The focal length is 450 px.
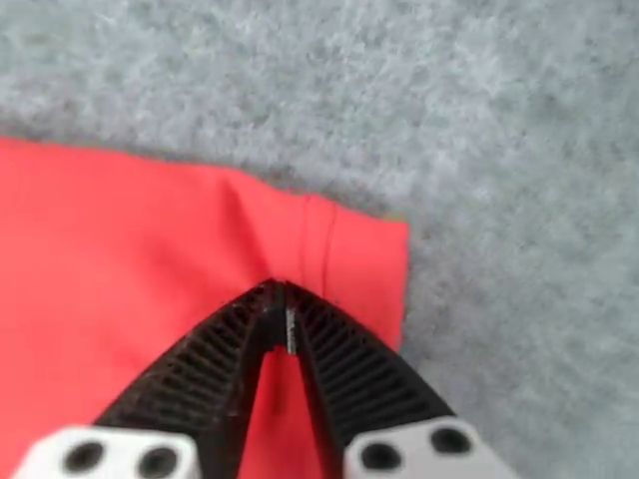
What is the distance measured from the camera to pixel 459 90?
0.12m

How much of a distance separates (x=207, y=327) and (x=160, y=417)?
0.03 m

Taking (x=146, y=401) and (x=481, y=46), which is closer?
(x=146, y=401)

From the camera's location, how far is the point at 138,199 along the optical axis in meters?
0.12

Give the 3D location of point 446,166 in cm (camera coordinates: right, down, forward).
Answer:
(3.6, -1.8, 12.1)

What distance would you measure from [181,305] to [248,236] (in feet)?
0.09

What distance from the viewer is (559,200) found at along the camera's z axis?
126mm

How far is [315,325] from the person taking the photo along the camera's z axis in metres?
0.11

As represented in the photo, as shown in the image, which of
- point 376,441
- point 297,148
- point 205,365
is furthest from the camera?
point 297,148

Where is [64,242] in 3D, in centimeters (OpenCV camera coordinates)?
(-6.4, 0.2, 11.6)

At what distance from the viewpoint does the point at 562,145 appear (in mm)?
122

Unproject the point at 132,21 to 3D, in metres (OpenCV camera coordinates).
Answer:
(-0.043, -0.050, 0.107)

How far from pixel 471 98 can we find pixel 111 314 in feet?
0.36

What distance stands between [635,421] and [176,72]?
17.5 cm

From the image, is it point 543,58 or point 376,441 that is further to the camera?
point 543,58

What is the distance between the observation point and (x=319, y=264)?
0.399 feet

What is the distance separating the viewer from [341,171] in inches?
4.72

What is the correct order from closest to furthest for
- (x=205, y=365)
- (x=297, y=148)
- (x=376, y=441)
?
(x=376, y=441) → (x=205, y=365) → (x=297, y=148)

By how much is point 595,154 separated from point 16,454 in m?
0.18

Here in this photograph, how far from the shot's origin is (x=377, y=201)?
12.2 cm

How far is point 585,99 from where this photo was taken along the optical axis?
11.9cm

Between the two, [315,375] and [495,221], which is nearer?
[315,375]

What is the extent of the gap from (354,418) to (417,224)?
5.9 cm
